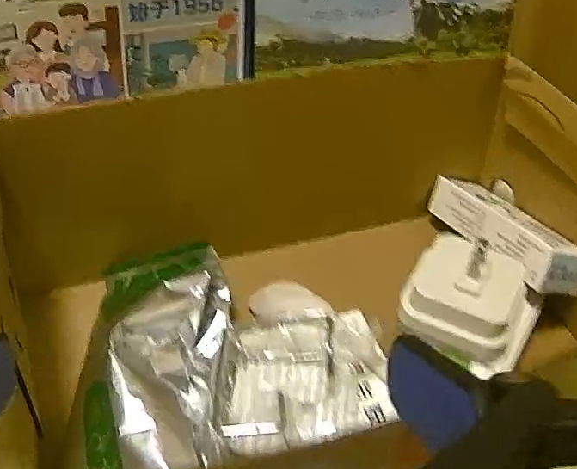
> Estimate the camera's range to the spot at pixel (99, 411). No need to be exact.
28 cm
> Estimate the distance that separates the spot at pixel (366, 189) and the glossy white square charger @ (465, 309). No need to be exact.
13 cm
> I need to know which of the glossy white square charger @ (465, 309) and the spot at pixel (539, 426) is farther from the camera.
the glossy white square charger @ (465, 309)
> Which one's nearer, the spot at pixel (370, 38) or the spot at pixel (228, 344)?
the spot at pixel (228, 344)
> please estimate depth for the spot at pixel (366, 189)
No need to be exact.
43 cm
> Is the spot at pixel (460, 64) at less than 20 cm from the camera?
no
> The spot at pixel (169, 163) — depth? No need to be exact.
36 cm
